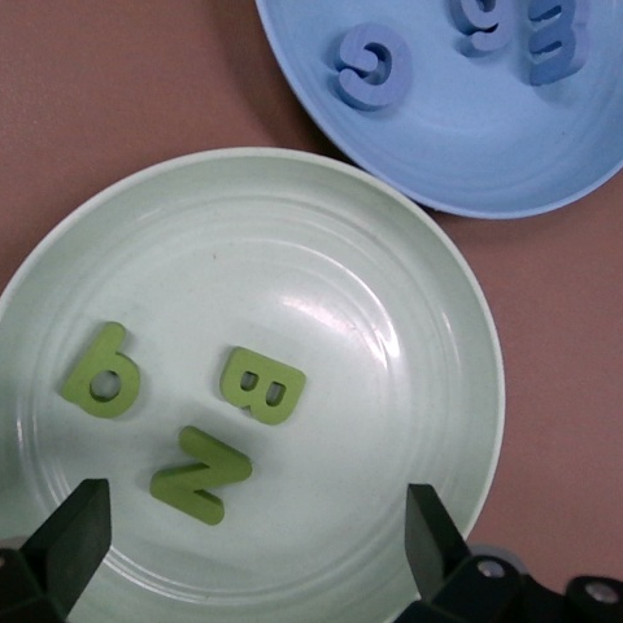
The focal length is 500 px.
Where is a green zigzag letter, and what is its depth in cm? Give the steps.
Location: (181, 487)
Endpoints: (180, 510), (222, 442)
Size in pixels = sqrt((222 - 180)^2 + (510 - 442)^2) = 80 px
Physical size ≈ 3.0 cm
Distance = focal length * physical size / size in pixels = 500 * 3.0 / 80 = 18.8 cm
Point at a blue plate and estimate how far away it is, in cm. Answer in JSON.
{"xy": [475, 142], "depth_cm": 21.9}
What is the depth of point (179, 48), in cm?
18.9
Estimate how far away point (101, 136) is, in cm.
18.5
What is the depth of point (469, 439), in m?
0.213
